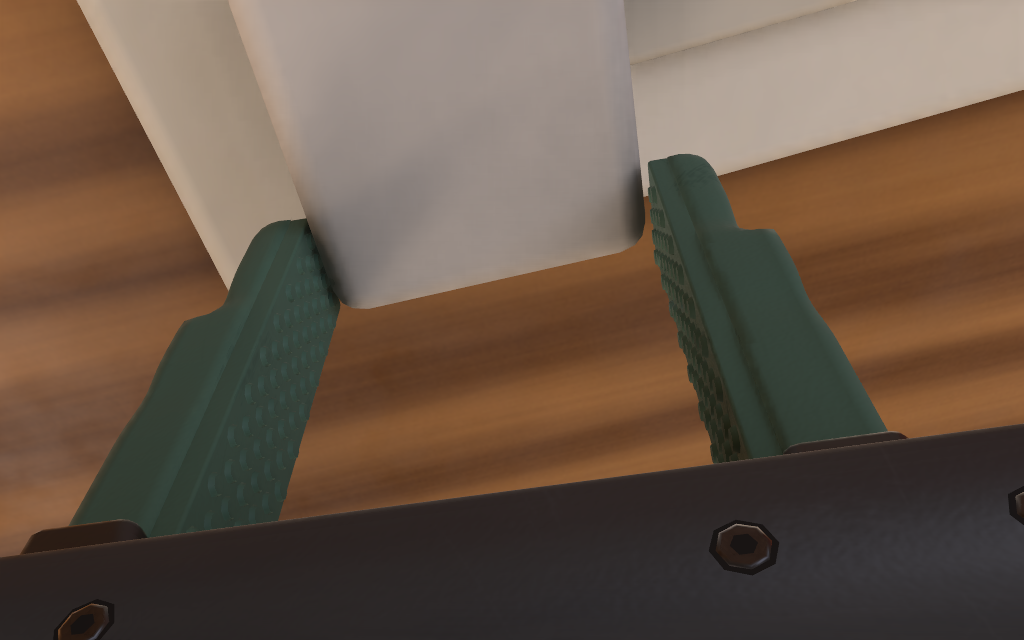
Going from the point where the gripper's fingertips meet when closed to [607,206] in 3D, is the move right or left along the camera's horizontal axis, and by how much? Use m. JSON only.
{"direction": "right", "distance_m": 0.022}

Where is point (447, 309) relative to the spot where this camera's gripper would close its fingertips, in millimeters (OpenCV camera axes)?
(-16, 12, 117)

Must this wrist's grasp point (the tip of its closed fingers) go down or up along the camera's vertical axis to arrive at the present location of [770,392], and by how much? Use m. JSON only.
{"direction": "down", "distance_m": 0.023}

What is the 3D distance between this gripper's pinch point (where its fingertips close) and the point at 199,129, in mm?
89

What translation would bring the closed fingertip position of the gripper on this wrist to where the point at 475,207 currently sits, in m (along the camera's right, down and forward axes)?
(-0.001, -0.004, -0.010)

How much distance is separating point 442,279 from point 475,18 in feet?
0.15

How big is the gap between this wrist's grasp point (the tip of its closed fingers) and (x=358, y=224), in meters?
0.02

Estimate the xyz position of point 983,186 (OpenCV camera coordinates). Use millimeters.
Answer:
(155, -44, 271)

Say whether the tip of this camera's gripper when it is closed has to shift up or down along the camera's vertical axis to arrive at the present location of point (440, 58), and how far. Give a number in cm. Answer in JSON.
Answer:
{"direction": "up", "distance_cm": 2.5}

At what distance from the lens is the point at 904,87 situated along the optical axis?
8.48 inches

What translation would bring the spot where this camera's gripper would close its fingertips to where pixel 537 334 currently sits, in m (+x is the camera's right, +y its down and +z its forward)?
(0.013, 0.020, 0.127)

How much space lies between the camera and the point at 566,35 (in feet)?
0.42

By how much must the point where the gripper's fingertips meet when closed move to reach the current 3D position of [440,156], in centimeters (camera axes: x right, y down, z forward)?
(-0.7, -1.2, -1.6)

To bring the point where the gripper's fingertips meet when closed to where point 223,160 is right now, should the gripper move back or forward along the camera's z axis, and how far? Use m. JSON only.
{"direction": "forward", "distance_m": 0.050}

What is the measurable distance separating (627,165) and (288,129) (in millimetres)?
57

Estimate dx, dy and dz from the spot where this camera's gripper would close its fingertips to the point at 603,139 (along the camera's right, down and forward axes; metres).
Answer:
(0.020, -0.015, -0.014)

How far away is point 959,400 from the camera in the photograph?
1.058 ft

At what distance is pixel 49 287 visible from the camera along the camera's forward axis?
0.25 metres

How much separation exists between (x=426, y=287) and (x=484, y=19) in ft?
0.16

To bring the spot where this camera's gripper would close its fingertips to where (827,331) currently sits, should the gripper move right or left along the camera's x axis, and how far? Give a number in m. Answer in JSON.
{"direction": "right", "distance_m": 0.042}
